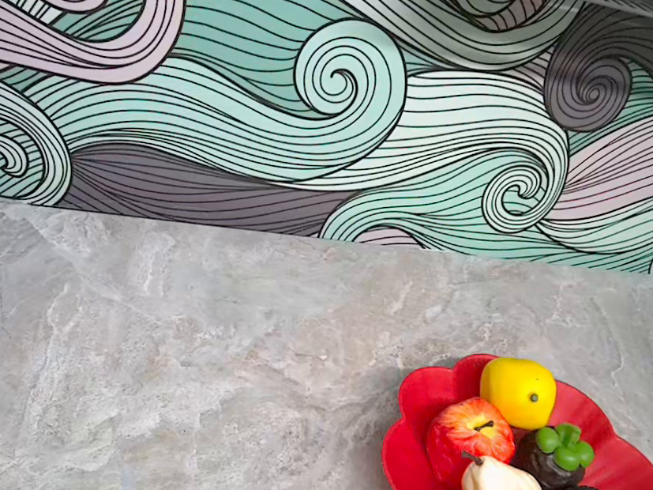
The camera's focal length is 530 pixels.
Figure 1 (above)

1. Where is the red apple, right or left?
right
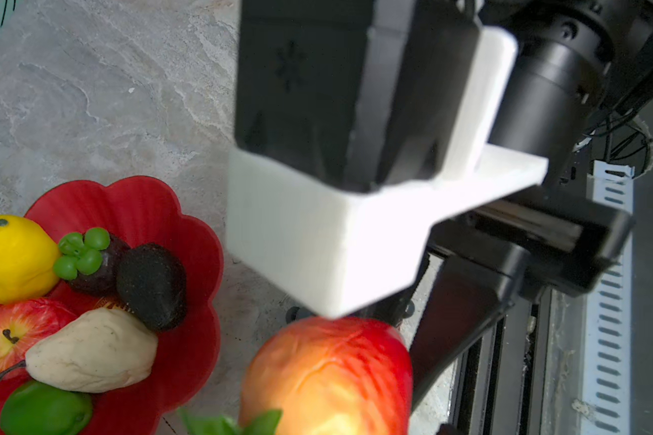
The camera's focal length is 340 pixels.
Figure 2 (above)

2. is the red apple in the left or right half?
left
